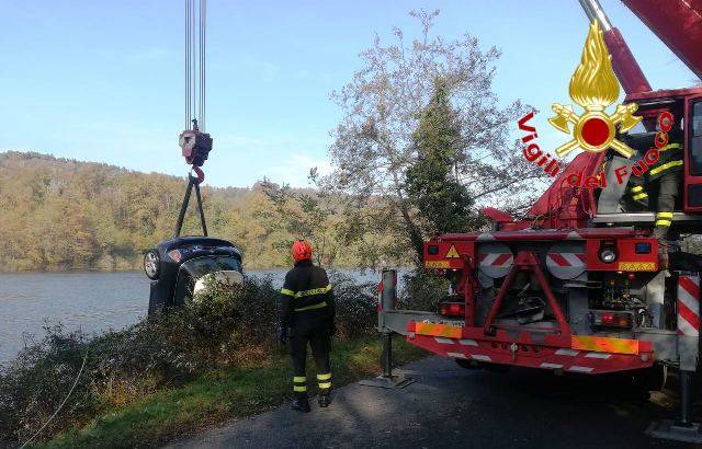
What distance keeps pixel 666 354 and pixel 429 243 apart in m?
2.67

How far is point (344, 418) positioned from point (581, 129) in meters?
3.70

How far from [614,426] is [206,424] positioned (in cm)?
384

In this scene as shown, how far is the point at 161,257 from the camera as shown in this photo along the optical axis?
8922mm

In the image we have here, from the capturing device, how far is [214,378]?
25.3 ft

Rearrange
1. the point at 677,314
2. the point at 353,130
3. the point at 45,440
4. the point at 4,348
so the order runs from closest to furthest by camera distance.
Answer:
the point at 677,314 < the point at 45,440 < the point at 4,348 < the point at 353,130

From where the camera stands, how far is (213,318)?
8609mm

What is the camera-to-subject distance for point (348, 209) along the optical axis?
15602 mm

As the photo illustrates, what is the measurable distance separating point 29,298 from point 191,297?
1564 cm

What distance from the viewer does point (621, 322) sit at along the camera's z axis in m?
5.33

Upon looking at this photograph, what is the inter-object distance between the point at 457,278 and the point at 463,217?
25.4 feet

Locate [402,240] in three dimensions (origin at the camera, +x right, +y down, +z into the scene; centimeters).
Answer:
(142, 44, 1593)

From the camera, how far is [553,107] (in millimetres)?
5539

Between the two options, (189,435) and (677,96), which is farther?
(677,96)

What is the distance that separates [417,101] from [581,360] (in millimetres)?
12062

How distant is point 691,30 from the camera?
19.3ft

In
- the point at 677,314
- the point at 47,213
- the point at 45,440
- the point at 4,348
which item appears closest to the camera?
the point at 677,314

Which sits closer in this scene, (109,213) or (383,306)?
(383,306)

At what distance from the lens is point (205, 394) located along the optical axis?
6.43 metres

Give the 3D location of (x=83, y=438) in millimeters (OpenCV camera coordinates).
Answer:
(-2357, 1893, 5047)

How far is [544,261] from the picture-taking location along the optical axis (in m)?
5.96

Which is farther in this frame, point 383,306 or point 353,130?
point 353,130

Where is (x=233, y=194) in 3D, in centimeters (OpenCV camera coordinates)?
(-822, -210, 3988)
